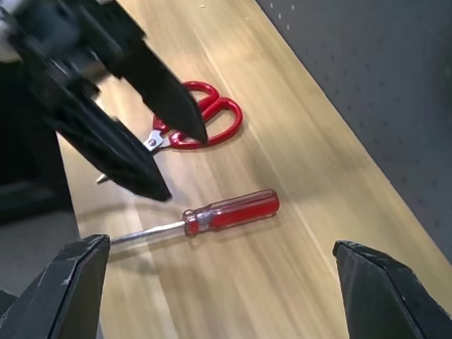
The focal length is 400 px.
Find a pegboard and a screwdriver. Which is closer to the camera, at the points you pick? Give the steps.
Pegboard: at (416, 66), depth: about 30.8 cm
Screwdriver: at (258, 205), depth: about 34.0 cm
Compare the depths: 30.8 < 34.0
Closer to the camera: pegboard
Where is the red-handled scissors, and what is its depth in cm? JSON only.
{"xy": [212, 104], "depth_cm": 41.2}
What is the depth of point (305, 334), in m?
0.30
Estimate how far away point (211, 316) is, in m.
0.31
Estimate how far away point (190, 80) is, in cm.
43.1
